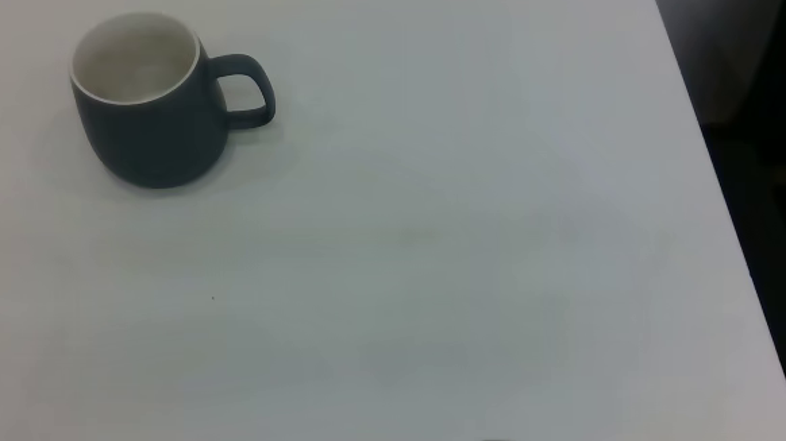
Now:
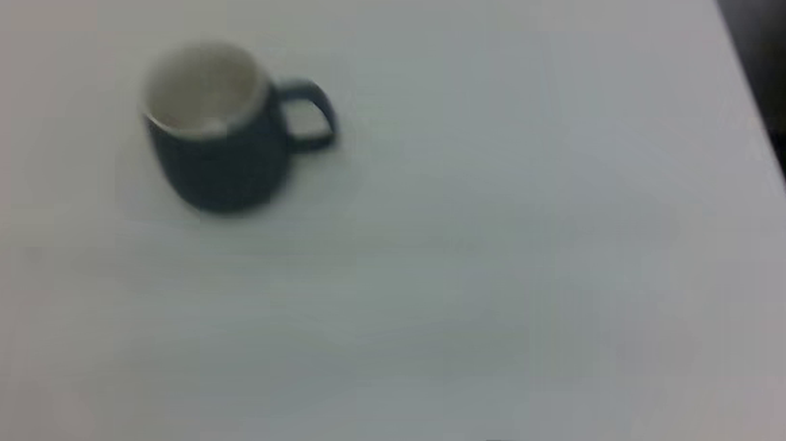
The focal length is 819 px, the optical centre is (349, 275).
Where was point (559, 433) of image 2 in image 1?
[492, 411]
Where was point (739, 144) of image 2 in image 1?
[671, 130]
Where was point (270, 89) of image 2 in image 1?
[206, 64]
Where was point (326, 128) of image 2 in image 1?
[263, 106]
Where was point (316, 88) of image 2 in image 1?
[254, 63]
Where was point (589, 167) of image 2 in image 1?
[526, 150]
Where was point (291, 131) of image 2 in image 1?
[227, 107]
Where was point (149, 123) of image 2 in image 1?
[79, 93]
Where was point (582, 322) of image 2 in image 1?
[517, 302]
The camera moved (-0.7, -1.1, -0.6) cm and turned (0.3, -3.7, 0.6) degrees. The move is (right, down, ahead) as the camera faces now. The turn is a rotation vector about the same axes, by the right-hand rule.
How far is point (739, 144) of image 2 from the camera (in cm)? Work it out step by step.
Same point in image 1: (671, 130)
Lens distortion: small
Without the rotation = (671, 130) rotated by (-0.3, 3.7, -0.6) degrees = (732, 127)
Parallax in y = 127 - 144 = -17 px
Pixels from centre = 127 - 275 = -148 px
Depth = (focal length · move down - pixels from centre · move ahead) / parallax = (819 · (-1.1) - (-148) · (-0.6)) / (-17) = (-900.9 - 88.8) / (-17) = -989.7 / (-17) = 58.2 cm
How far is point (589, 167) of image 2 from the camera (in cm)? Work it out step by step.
Same point in image 1: (526, 150)
Lens distortion: small
Without the rotation = (526, 150) rotated by (-0.3, 3.7, -0.6) degrees = (581, 150)
Parallax in y = 150 - 167 = -17 px
Pixels from centre = 150 - 275 = -125 px
Depth = (focal length · move down - pixels from centre · move ahead) / parallax = (819 · (-1.1) - (-125) · (-0.6)) / (-17) = (-900.9 - 75) / (-17) = -975.9 / (-17) = 57.4 cm
